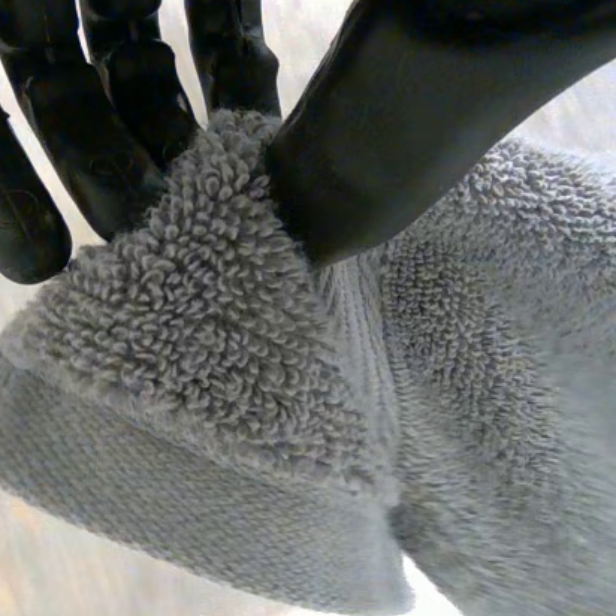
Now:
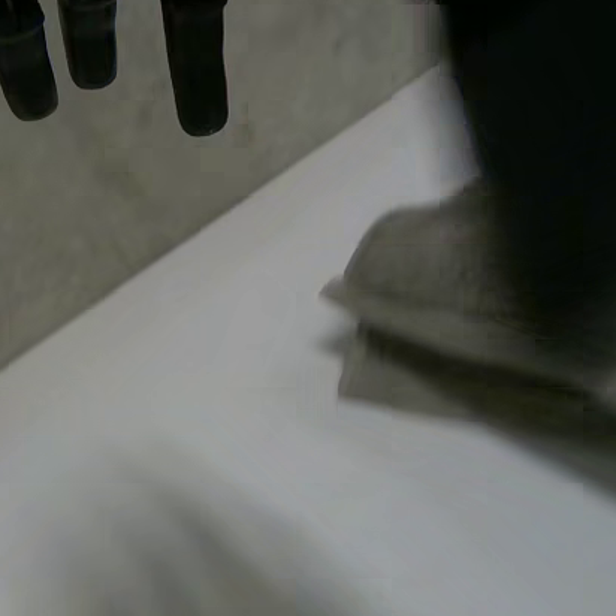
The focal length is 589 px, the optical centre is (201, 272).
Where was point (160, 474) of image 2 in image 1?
out of view
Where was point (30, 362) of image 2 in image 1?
out of view
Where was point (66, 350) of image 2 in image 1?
out of view
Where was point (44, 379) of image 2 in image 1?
out of view
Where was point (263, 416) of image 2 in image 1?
out of view
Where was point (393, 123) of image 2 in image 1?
out of view
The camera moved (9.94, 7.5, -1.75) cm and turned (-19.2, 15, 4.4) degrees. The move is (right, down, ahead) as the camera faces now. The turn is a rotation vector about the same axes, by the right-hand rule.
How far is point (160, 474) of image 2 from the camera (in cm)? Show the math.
In image 1: out of view, so can't triangulate
Depth by eye ≈ 35.1 cm
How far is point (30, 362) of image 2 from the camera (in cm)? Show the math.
In image 1: out of view, so can't triangulate
Depth by eye ≈ 57.4 cm
